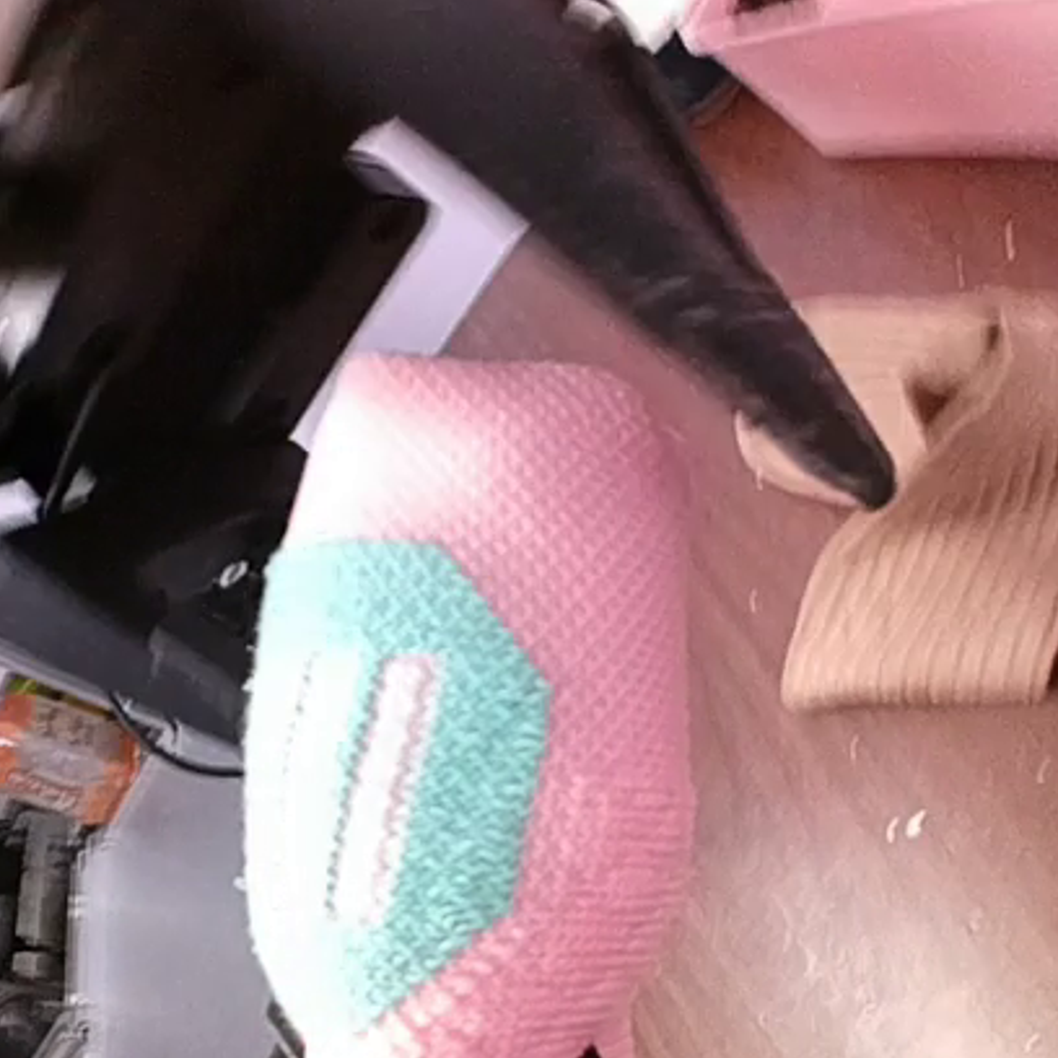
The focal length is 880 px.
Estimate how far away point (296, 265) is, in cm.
12.2
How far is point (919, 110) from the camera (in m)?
0.25
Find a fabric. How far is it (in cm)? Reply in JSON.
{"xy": [470, 797], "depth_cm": 7.0}
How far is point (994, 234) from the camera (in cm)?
24.5
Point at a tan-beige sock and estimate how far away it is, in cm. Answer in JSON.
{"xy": [942, 595], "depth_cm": 20.8}
